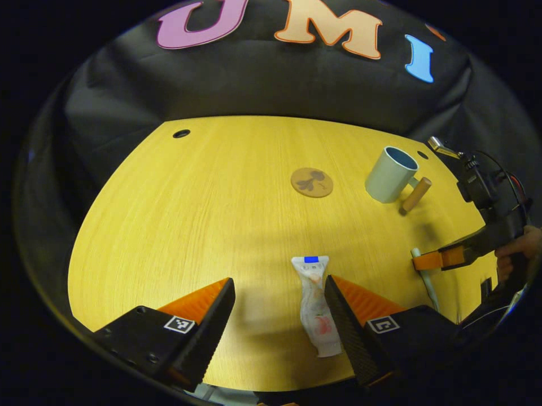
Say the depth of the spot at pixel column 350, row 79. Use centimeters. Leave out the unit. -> 40.7
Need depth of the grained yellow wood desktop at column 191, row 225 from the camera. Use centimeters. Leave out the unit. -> 25.3
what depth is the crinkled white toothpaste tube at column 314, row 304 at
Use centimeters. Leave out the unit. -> 16.5
